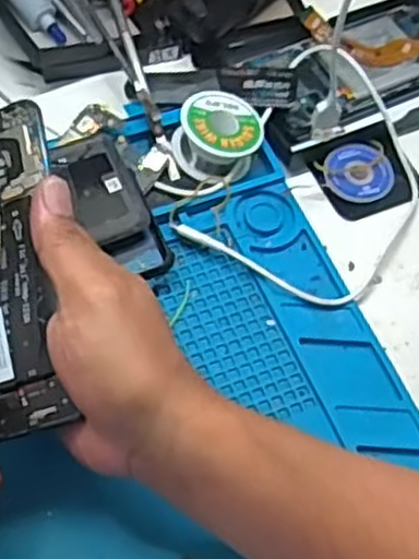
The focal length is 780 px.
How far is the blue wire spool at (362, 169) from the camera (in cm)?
51.9
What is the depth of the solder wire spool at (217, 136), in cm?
50.7
